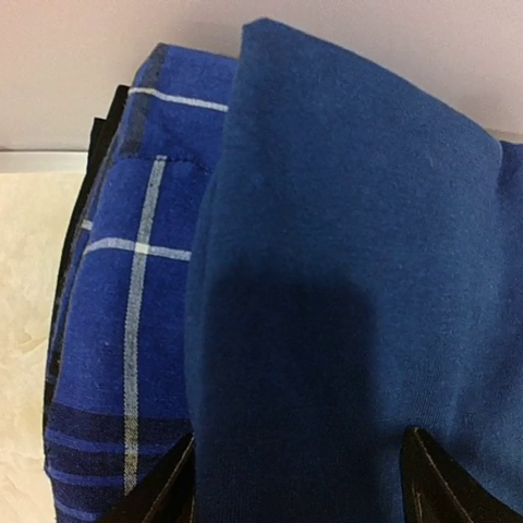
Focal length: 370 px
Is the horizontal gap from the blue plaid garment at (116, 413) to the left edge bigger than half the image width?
no
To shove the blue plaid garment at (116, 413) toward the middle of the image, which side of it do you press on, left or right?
left
